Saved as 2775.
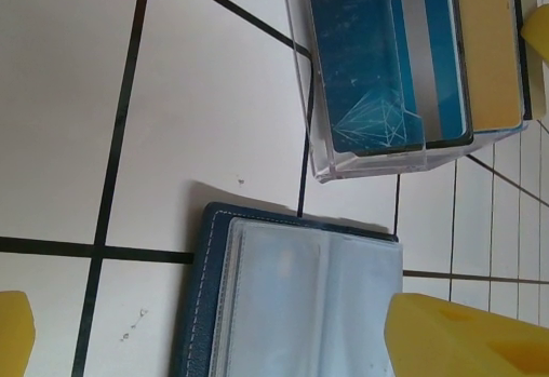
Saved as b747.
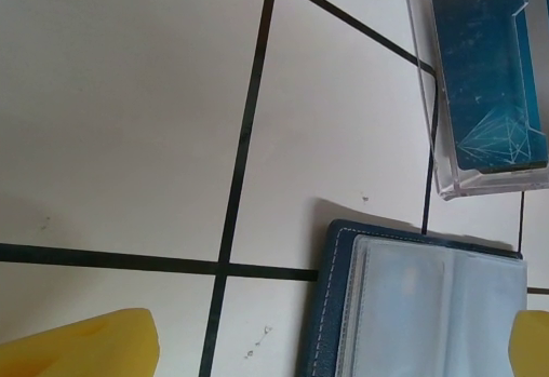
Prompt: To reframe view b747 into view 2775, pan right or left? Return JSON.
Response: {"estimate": "right"}

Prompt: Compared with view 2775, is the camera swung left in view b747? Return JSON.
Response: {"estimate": "yes"}

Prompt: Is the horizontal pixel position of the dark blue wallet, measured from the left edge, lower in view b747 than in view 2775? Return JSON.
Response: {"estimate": "no"}

